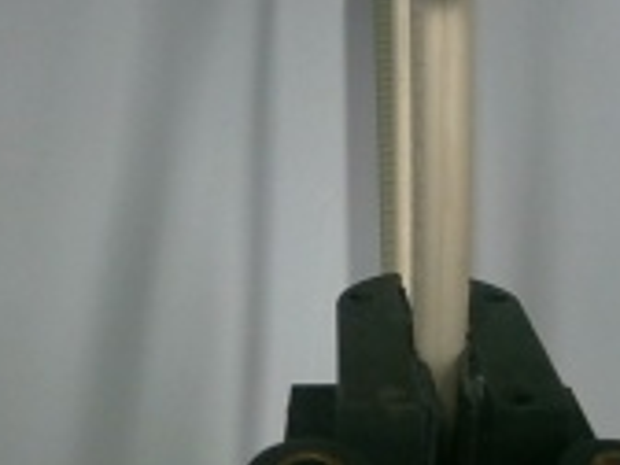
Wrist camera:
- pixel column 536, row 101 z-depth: 21.5 cm.
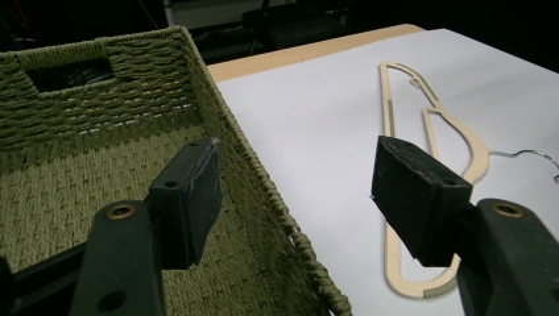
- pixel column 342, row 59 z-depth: 54.0 cm.
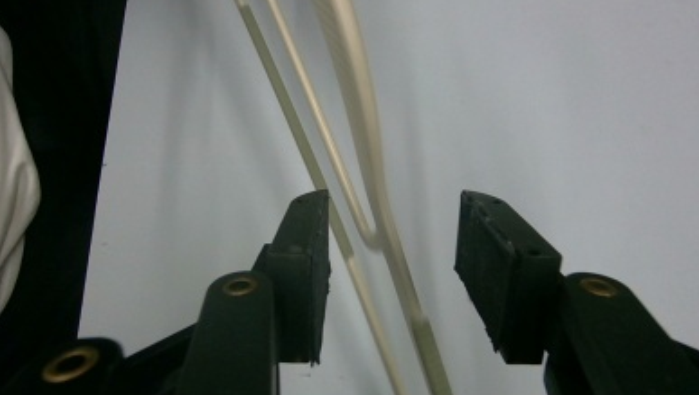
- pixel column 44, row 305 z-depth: 27.1 cm.
